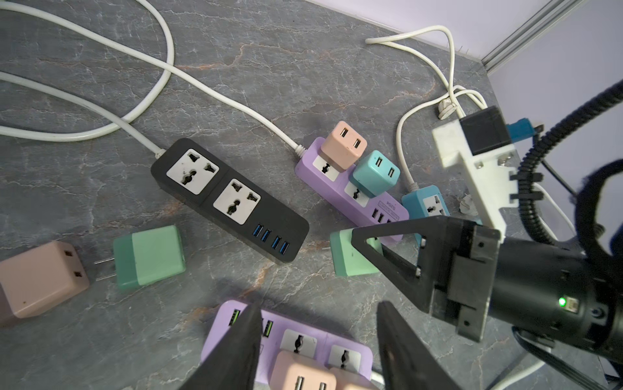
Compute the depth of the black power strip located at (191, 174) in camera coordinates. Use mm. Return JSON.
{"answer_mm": 214}
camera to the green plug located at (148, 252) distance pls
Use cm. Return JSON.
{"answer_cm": 18.6}
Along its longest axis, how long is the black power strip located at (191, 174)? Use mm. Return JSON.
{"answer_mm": 158}
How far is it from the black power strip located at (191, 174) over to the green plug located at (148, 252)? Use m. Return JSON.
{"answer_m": 0.074}
